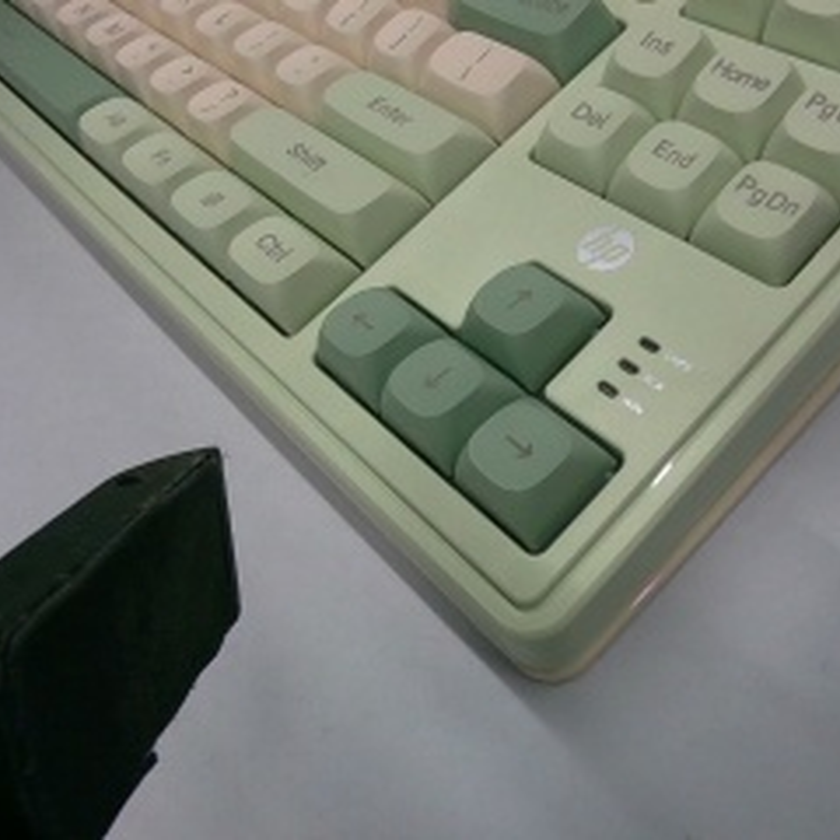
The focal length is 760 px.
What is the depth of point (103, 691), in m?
0.067
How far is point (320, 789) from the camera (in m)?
0.118
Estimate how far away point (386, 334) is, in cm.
12.5
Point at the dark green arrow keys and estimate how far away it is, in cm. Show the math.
Location: (467, 376)
Edge pixels: (420, 452), (567, 283)
Apparent span = √((567 − 420)² + (452 − 283)²) = 224 px
Real span ≈ 3.6 cm
Depth = focal length × real span ÷ apparent span = 760 × 3.6 ÷ 224 = 12.2 cm
